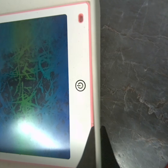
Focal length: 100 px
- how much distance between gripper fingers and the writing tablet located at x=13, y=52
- 0.149 m away.
